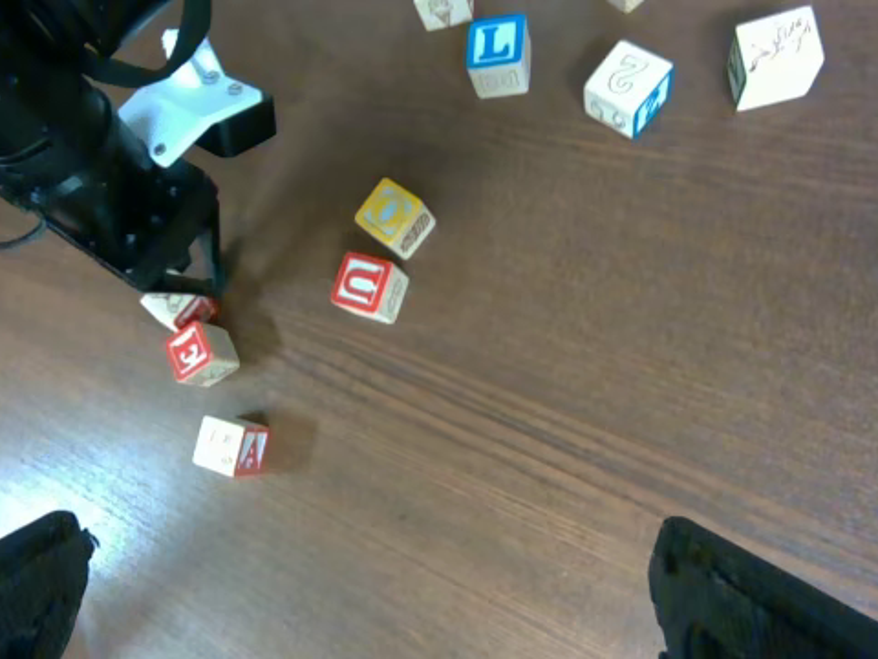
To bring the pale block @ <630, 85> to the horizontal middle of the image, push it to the left.
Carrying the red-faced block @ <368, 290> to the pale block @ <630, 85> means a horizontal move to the right in the frame.
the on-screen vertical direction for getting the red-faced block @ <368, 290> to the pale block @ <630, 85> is up
